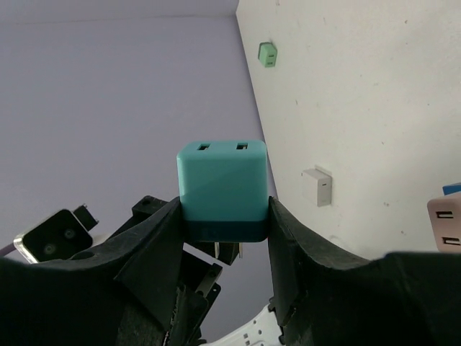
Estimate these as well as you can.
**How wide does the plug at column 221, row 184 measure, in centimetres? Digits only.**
3.9

